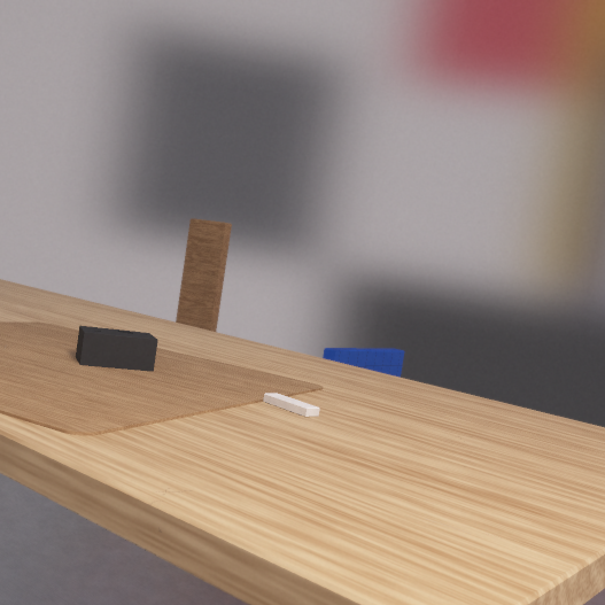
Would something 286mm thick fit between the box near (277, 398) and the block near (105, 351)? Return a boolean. False
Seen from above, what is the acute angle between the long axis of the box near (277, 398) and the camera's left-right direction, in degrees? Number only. 46
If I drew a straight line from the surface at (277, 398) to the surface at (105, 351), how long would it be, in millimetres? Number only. 189
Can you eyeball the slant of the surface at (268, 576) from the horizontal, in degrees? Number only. 90
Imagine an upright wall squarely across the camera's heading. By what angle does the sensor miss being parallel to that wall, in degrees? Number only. 3
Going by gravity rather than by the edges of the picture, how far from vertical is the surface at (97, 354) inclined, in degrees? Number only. 0
